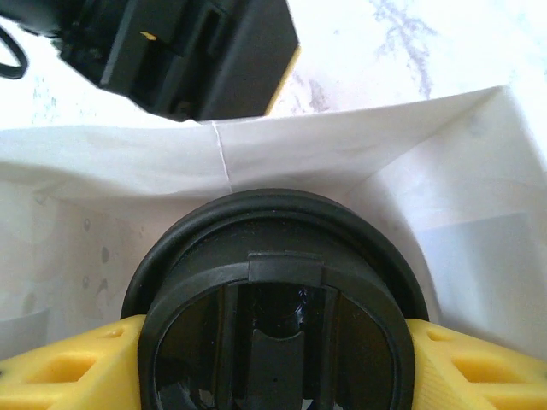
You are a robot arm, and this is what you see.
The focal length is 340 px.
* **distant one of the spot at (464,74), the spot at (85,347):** the spot at (464,74)
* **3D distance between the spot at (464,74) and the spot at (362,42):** 11.9 centimetres
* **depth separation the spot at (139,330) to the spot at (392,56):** 28.7 centimetres
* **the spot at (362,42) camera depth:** 37.0 centimetres
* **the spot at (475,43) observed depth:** 37.9 centimetres
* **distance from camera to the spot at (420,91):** 36.4 centimetres
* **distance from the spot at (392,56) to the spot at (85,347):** 39.5 centimetres
